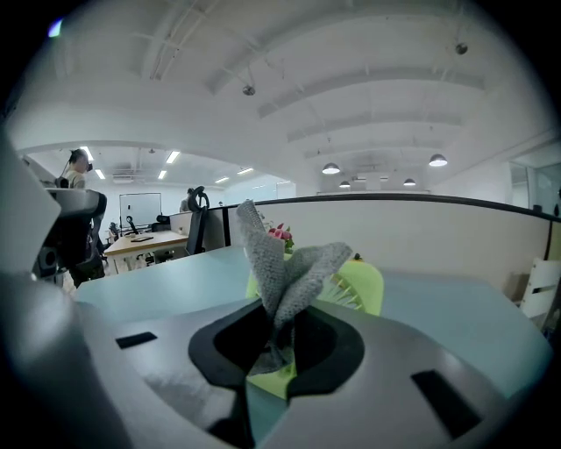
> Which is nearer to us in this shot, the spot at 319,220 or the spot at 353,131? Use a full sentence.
Of the spot at 319,220 and the spot at 353,131, the shallower in depth is the spot at 319,220.
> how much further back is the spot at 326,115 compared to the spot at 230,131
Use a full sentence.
The spot at 326,115 sits deeper in the scene than the spot at 230,131, by 0.41 m.
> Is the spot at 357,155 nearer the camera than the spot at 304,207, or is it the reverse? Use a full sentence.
For the spot at 357,155 versus the spot at 304,207, closer to the camera is the spot at 304,207.
